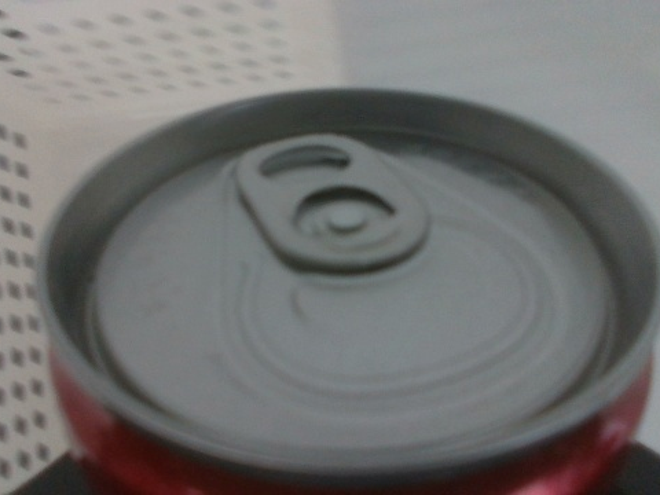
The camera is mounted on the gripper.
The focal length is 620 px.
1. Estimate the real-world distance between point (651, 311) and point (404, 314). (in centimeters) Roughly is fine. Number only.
21
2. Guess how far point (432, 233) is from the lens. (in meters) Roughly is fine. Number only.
0.18
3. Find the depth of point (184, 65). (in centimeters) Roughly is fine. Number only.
30
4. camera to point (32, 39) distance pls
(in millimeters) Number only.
269
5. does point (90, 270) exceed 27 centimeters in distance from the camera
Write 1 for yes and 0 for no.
0
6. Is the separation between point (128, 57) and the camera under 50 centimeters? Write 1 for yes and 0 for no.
1
